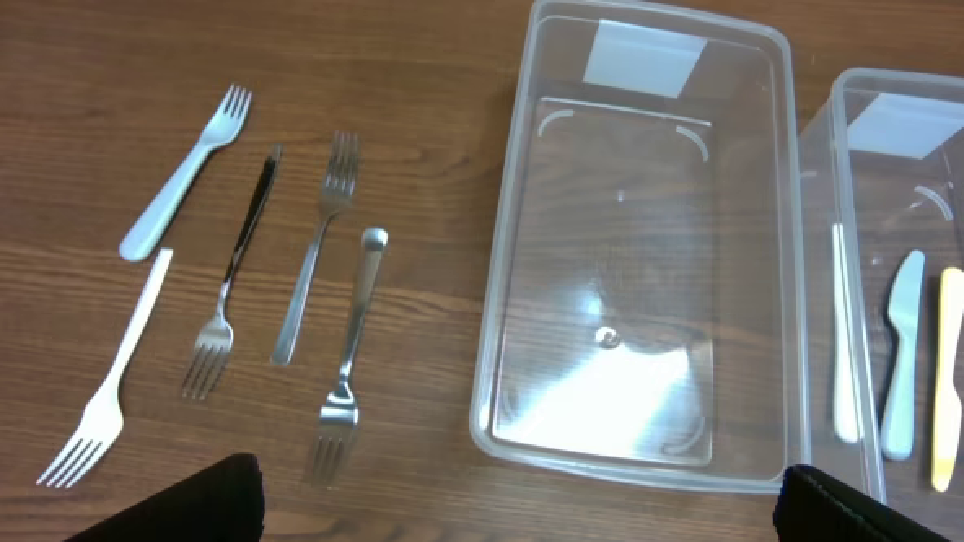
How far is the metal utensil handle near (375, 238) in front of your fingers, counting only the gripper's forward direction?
31.1 centimeters
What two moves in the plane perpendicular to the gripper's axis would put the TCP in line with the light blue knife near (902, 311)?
29.6 centimeters right, 11.9 centimeters down
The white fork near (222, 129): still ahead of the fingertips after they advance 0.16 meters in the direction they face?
Yes
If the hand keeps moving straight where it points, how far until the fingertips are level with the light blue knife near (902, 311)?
29.1 centimeters
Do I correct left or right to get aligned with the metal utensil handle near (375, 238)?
Left
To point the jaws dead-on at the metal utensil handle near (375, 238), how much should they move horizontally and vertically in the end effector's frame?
11.3 centimeters left, 6.7 centimeters down
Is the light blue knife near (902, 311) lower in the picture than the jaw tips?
No
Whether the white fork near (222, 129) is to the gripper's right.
No
